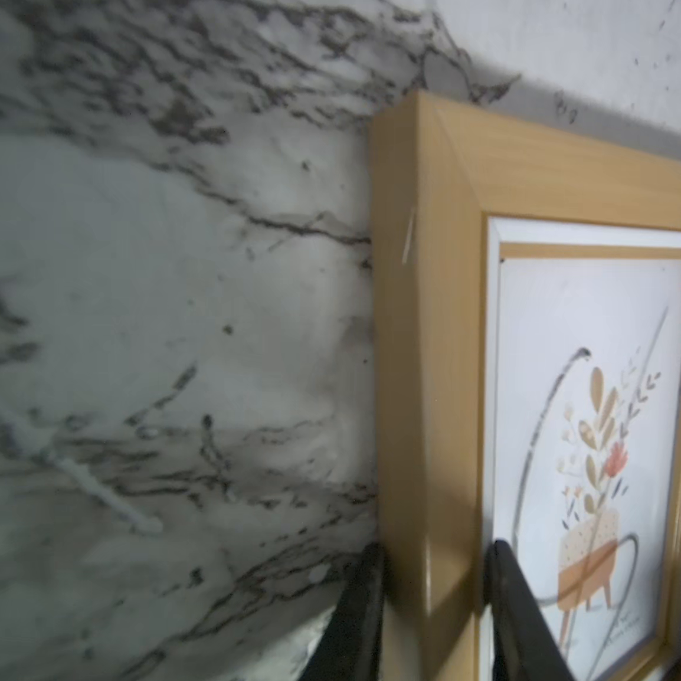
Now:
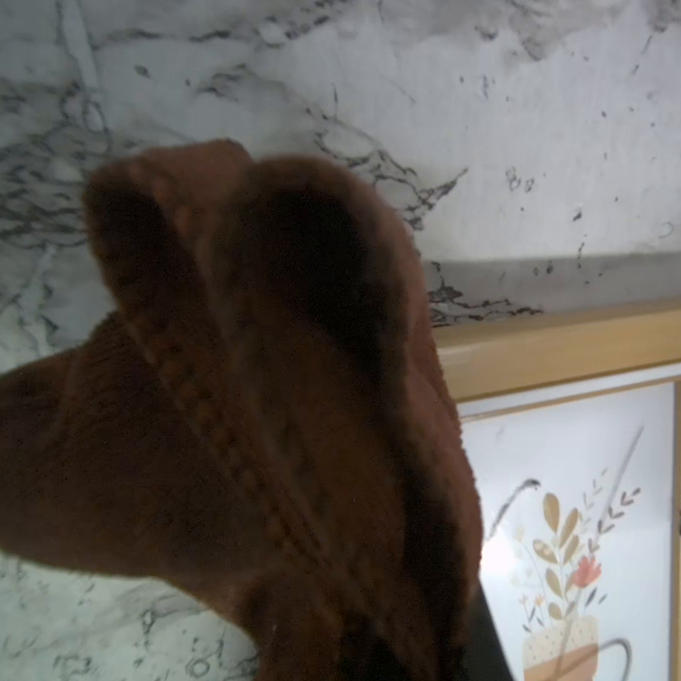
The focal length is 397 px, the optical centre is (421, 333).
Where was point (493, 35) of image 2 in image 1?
out of view
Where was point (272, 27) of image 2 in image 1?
out of view
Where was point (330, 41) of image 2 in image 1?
out of view
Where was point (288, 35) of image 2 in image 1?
out of view
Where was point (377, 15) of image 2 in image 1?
out of view
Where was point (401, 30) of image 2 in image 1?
out of view
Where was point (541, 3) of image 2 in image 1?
out of view
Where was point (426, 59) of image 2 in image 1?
out of view
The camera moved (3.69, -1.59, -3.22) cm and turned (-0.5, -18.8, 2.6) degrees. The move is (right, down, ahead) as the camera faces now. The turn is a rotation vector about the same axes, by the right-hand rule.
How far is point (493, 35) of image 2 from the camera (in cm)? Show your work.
Match in image 1: out of view, so can't triangulate
Depth ~ 10.9 cm
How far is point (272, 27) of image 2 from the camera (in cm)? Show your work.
Match in image 1: out of view, so can't triangulate
Depth ~ 9.7 cm
